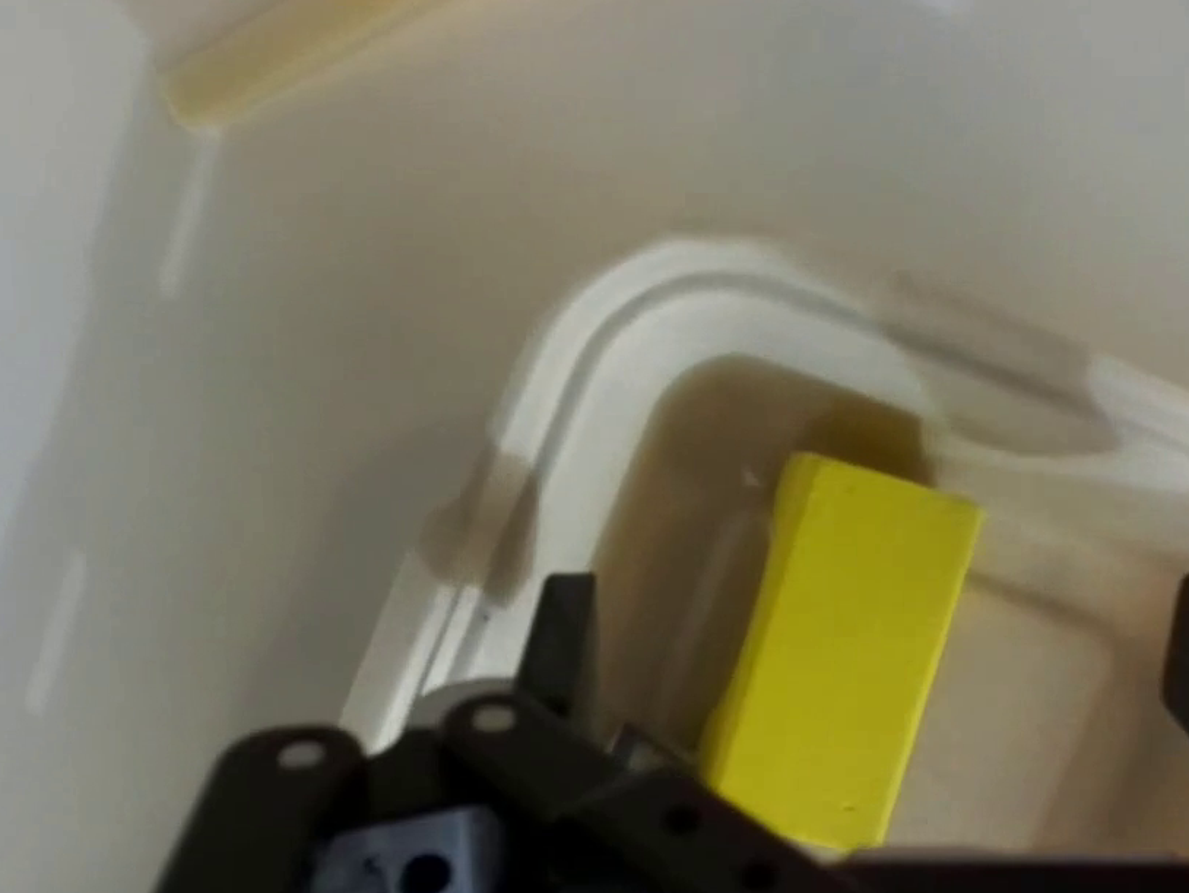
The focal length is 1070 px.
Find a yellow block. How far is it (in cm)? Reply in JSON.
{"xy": [817, 718], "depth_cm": 16.8}
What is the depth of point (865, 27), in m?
0.192
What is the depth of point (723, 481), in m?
0.196
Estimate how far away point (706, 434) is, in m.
0.194
